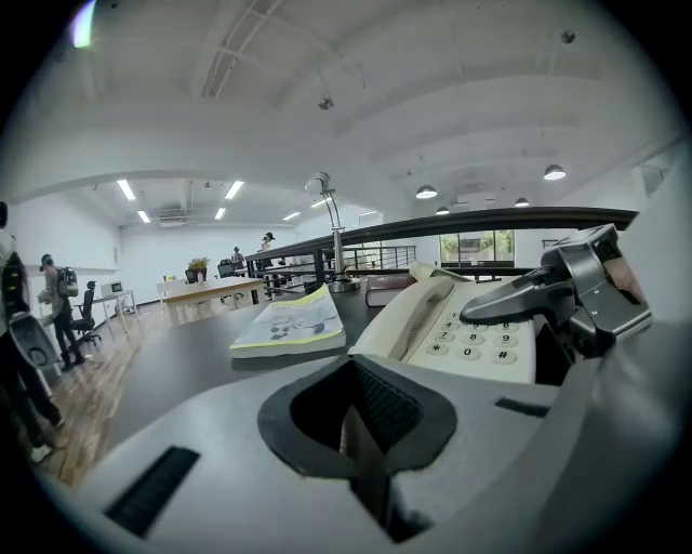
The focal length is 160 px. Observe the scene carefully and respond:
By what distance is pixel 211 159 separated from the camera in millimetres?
1575

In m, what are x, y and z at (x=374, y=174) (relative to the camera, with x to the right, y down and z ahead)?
(0.841, -3.020, 4.409)

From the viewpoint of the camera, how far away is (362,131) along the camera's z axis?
3.06 metres

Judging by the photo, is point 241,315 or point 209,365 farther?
point 241,315

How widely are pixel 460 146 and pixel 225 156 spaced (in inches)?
206.91

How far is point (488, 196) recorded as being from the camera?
14.765ft

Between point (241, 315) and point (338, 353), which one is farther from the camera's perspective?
point (241, 315)

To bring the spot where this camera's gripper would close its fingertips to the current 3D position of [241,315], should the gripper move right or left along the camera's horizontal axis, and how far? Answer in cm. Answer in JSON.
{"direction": "left", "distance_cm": 31.5}

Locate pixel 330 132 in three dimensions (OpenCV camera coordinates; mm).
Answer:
(-370, -3244, 2996)

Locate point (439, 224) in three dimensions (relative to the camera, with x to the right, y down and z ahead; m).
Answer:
(0.388, -0.212, 0.613)

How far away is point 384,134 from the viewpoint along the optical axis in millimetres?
3148

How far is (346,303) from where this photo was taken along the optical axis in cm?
47.1

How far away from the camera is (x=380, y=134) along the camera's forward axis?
3.15m

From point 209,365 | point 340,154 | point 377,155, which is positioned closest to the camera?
point 209,365

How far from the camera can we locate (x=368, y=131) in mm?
3065

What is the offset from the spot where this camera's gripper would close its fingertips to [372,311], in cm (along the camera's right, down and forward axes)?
(5.5, 3.4, 27.6)

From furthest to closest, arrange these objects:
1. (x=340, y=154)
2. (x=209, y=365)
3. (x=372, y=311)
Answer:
(x=340, y=154) → (x=372, y=311) → (x=209, y=365)

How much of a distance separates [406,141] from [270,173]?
3.39 meters

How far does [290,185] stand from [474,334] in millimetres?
3270

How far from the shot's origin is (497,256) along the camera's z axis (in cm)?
562.5

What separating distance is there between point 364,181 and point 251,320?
184.34 inches

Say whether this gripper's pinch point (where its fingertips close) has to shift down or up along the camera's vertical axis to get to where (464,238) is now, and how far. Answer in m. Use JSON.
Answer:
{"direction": "up", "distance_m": 1.711}

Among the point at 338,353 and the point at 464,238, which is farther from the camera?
the point at 464,238

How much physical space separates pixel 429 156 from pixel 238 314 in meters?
5.56

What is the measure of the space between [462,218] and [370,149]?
176.53 inches

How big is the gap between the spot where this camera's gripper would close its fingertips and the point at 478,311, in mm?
135

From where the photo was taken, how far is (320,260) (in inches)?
45.07
